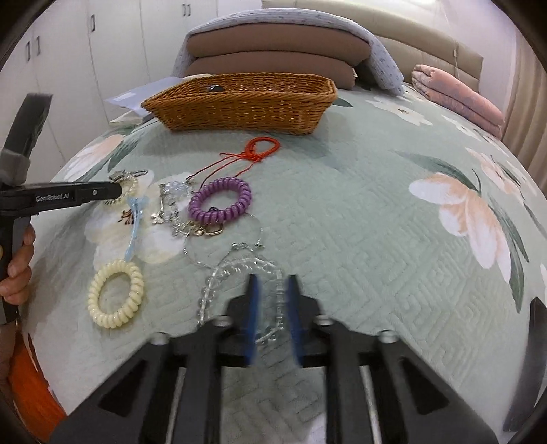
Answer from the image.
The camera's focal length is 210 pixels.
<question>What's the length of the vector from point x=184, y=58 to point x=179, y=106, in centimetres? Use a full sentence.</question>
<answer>Point x=184, y=58 and point x=179, y=106 sit about 61.5 centimetres from each other.</answer>
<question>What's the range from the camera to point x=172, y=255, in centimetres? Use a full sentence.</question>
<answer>From where the picture was taken, point x=172, y=255 is about 14.1 centimetres away.</answer>
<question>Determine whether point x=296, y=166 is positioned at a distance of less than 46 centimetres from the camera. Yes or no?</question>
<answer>yes</answer>
